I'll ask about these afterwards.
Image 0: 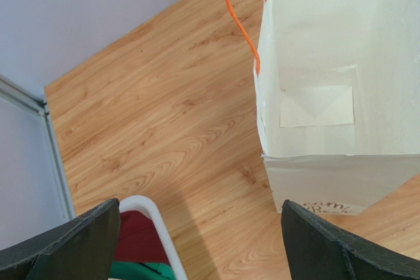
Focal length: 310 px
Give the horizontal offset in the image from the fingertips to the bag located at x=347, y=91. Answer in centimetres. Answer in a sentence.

It comes to 23.0 cm to the right.

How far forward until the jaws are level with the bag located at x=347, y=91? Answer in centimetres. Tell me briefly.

Something like 32.4 cm.

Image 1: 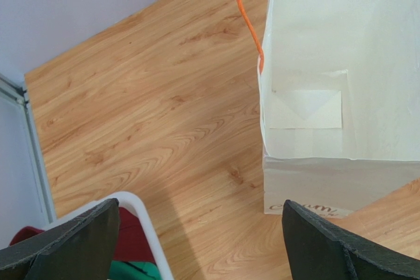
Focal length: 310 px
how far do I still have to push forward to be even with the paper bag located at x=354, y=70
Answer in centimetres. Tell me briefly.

28.7 cm in the pointing direction.

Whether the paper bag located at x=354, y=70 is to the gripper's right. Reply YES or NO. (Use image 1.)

YES

